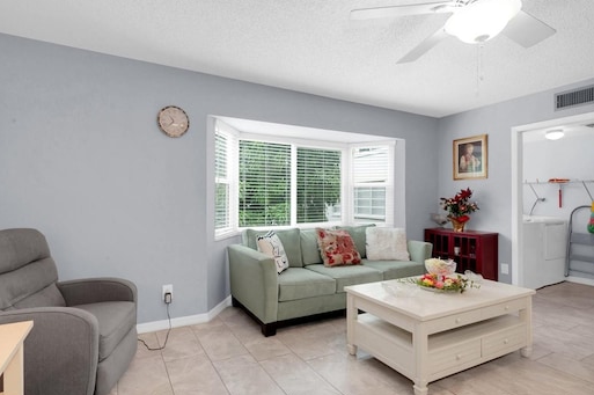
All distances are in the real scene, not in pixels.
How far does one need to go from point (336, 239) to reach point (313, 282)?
84 cm

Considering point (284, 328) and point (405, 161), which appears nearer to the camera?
point (284, 328)

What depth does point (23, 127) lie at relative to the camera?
236cm

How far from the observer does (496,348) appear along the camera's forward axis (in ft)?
7.68

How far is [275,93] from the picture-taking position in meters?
3.56

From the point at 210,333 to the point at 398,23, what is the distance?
294cm

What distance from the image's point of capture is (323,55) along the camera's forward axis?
2.78 m

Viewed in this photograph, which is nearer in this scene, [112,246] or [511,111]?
[112,246]

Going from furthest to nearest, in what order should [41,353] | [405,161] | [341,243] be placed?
[405,161]
[341,243]
[41,353]

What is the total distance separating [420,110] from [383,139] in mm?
636

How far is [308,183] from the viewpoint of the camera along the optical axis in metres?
4.59

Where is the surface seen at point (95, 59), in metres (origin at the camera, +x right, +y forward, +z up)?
(-1.72, 2.62, 1.17)

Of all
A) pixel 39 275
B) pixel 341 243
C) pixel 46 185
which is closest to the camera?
pixel 39 275

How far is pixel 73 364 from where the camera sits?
1641 millimetres

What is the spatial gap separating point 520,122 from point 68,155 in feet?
16.0

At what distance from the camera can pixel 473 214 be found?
4.62 m

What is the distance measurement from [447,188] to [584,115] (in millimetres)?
1727

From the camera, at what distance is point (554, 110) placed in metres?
3.79

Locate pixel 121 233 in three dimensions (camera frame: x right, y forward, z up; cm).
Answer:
(-156, 272, -32)

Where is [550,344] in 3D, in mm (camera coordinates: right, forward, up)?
(2095, 2781, -1224)

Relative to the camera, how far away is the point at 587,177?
5.02 meters

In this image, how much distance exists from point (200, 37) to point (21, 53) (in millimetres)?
1407
